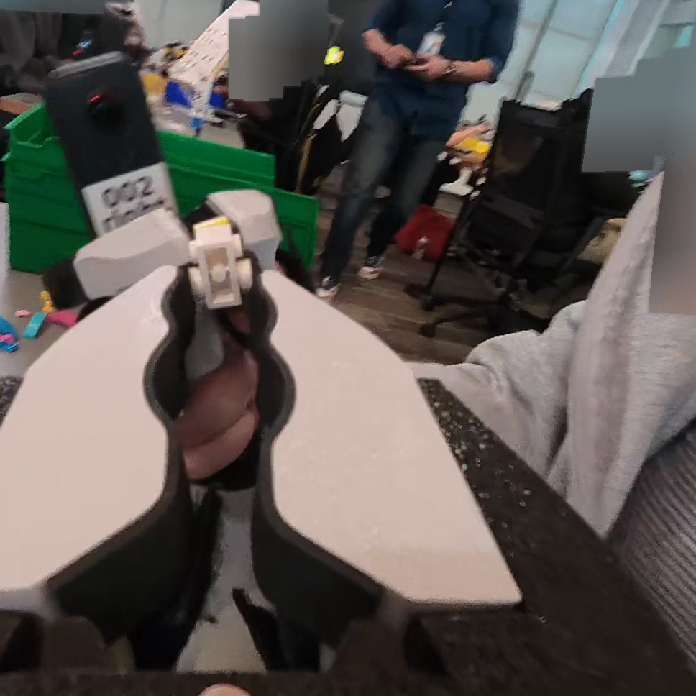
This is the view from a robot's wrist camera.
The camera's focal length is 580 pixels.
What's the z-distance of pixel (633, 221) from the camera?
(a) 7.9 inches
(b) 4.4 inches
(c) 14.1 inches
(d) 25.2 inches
c
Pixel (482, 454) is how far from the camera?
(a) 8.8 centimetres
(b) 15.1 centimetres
a
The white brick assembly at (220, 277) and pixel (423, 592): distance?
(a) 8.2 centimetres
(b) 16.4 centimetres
a
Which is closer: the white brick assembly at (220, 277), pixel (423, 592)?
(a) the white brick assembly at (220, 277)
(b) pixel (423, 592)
b
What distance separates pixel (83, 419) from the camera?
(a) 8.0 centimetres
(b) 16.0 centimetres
a
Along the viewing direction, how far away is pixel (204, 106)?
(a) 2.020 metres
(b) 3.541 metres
a
